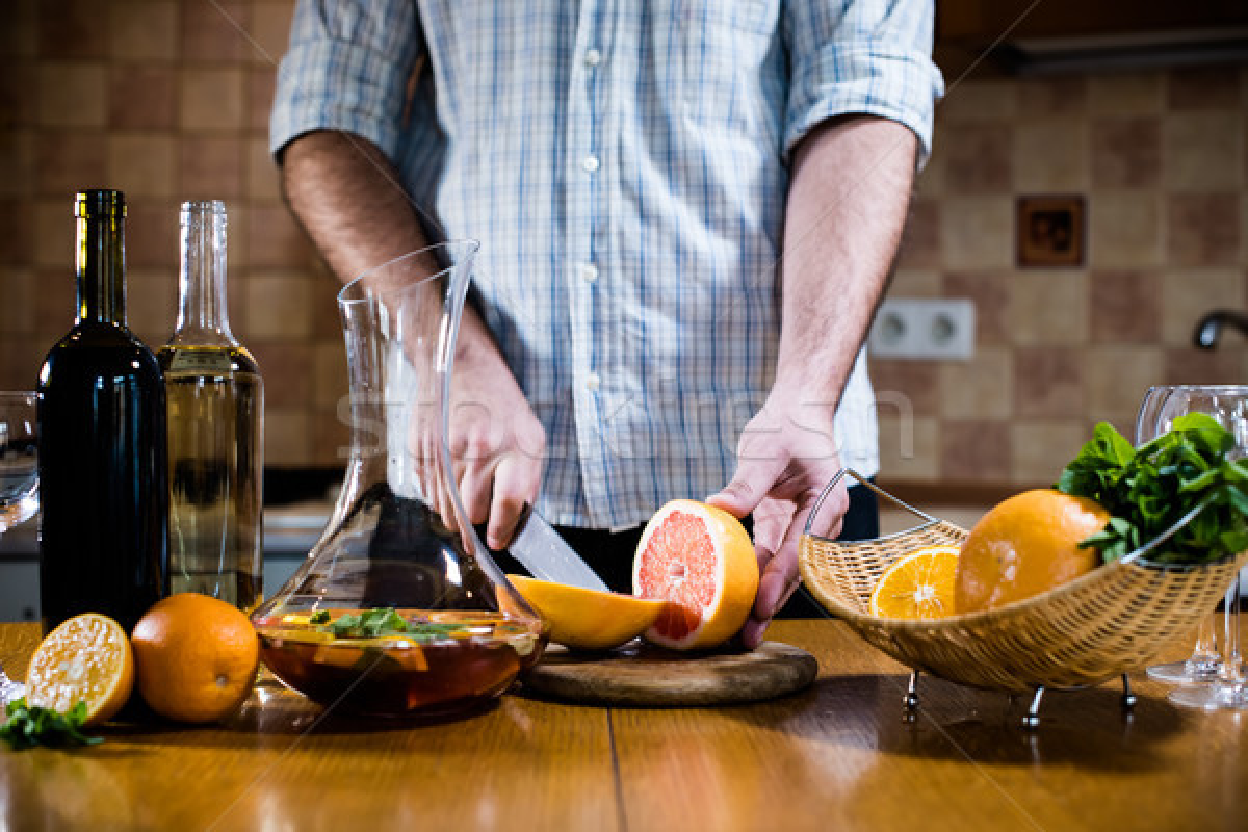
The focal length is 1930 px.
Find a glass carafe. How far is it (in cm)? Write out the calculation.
Position in the image: (402, 525)
Edges: (394, 712), (410, 254)
Span in the image = sqrt((410 - 394)^2 + (712 - 254)^2) = 458 px
True span: about 28.1 cm
Distance from the camera = focal length * true span / span in the image = 1930 * 28.1 / 458 = 118.4 cm
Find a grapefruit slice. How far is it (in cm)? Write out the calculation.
Position in the image: (587, 612)
Edges: (508, 579), (650, 625)
Span in the image = sqrt((650 - 508)^2 + (625 - 579)^2) = 149 px
True span: about 9.7 cm
Distance from the camera = focal length * true span / span in the image = 1930 * 9.7 / 149 = 125.6 cm
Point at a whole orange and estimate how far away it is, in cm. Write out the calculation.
Position in the image: (1026, 548)
Edges: (953, 591), (1103, 506)
Span in the image = sqrt((1103 - 953)^2 + (591 - 506)^2) = 172 px
True span: about 10.0 cm
Distance from the camera = focal length * true span / span in the image = 1930 * 10.0 / 172 = 112.2 cm
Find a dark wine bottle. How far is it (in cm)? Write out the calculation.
Position in the image: (100, 446)
Edges: (100, 192), (105, 612)
Span in the image = sqrt((105 - 100)^2 + (612 - 192)^2) = 420 px
True span: about 25.3 cm
Distance from the camera = focal length * true span / span in the image = 1930 * 25.3 / 420 = 116.3 cm
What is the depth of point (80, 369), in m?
1.162
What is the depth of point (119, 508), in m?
1.161
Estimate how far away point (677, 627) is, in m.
1.292
